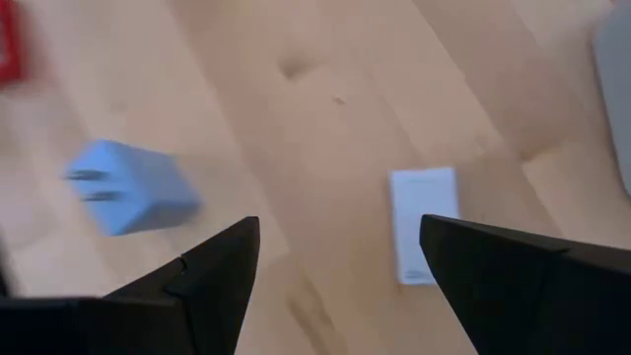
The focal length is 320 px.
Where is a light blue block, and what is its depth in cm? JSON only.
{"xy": [128, 200], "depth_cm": 15.5}
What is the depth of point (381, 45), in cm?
20.2
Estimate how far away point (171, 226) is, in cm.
20.2
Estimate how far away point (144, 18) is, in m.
0.225
